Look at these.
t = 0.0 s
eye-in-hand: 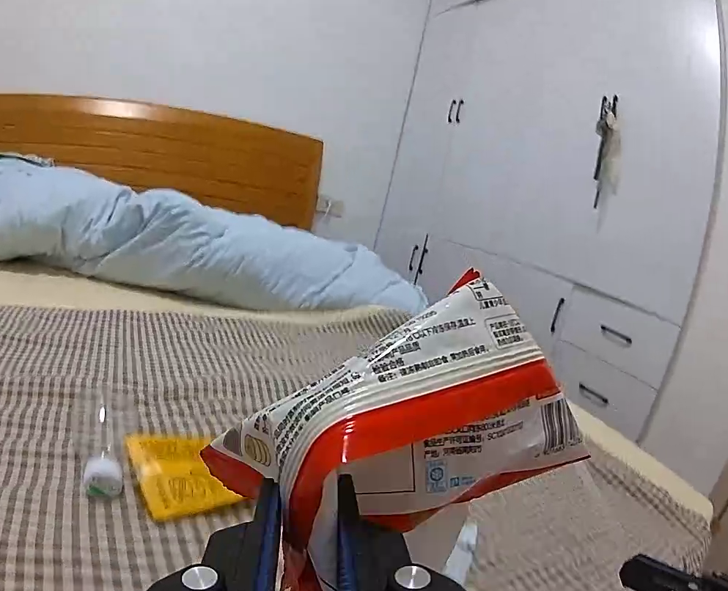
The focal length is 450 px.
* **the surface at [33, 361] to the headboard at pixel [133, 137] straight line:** 1.55 meters
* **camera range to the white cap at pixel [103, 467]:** 0.28 meters
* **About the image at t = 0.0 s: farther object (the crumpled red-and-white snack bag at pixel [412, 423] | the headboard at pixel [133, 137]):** The headboard
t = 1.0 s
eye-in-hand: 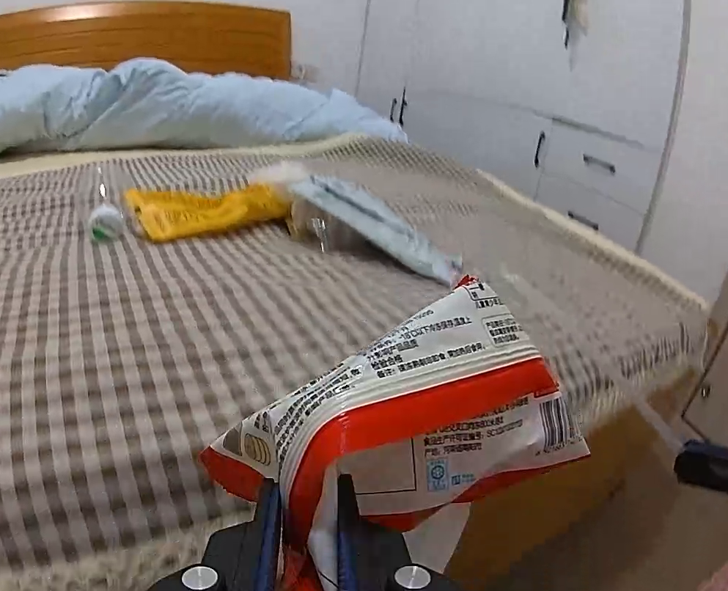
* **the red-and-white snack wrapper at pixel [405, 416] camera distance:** 0.11 meters
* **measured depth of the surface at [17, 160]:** 0.86 meters
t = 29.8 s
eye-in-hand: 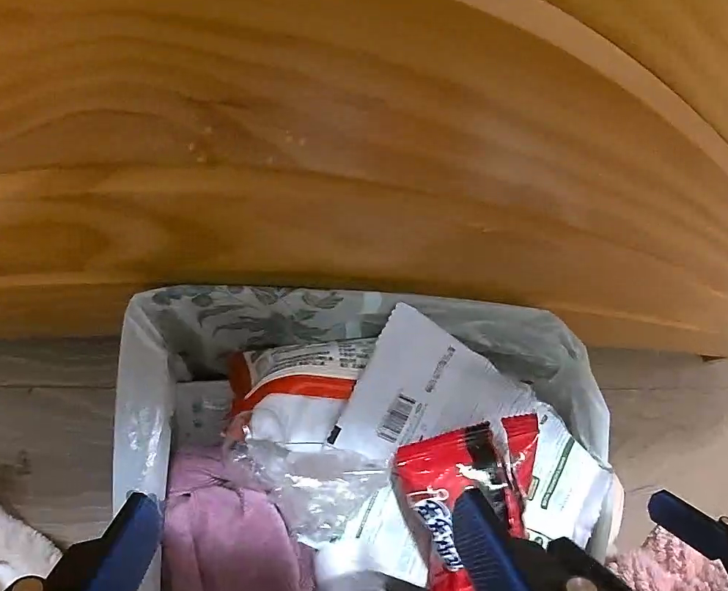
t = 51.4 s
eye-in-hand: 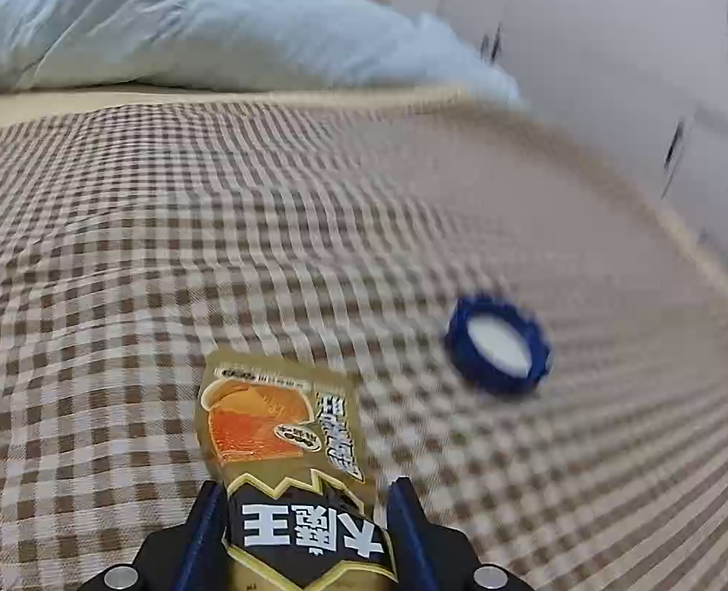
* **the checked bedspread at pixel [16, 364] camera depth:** 0.13 meters
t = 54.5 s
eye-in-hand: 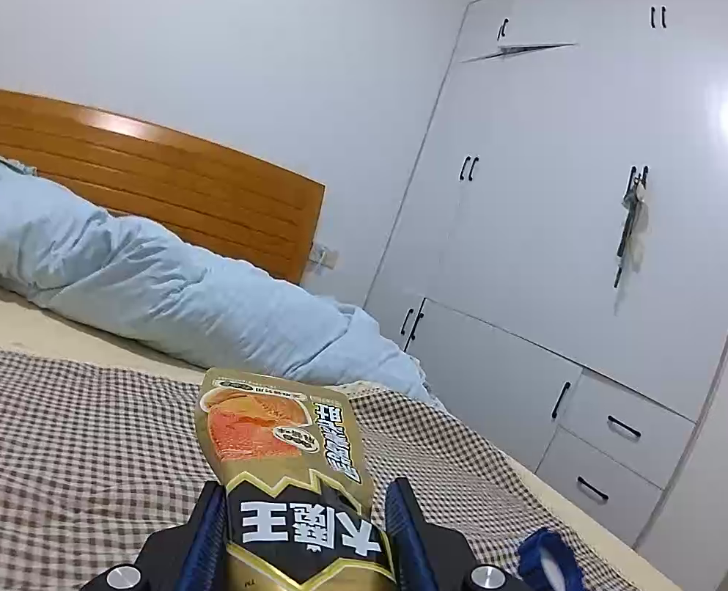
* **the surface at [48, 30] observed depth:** 1.32 meters
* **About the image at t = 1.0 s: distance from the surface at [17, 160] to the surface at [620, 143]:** 1.69 meters
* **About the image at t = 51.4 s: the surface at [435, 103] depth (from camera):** 0.61 meters
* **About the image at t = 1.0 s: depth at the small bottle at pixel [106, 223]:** 0.33 meters
